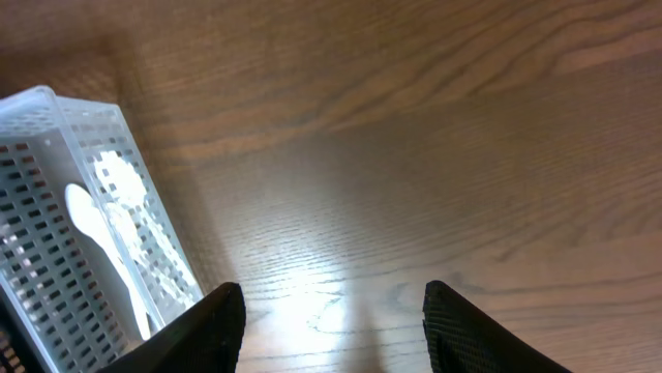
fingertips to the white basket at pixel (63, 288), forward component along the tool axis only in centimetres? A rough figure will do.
around 19 cm
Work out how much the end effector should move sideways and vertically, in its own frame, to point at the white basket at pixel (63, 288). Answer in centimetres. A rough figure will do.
left: 27 cm, down: 16 cm
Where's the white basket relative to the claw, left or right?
left
